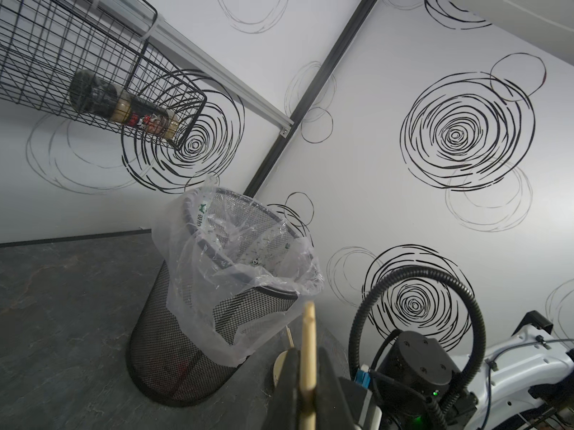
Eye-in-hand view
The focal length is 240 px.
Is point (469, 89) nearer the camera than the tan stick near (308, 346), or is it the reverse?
the tan stick near (308, 346)
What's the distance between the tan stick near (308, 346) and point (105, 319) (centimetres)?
48.4 cm
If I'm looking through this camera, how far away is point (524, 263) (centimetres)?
59.1 cm
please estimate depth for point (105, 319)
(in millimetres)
432 mm
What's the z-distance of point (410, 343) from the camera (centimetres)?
24.9 cm
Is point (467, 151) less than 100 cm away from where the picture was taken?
yes
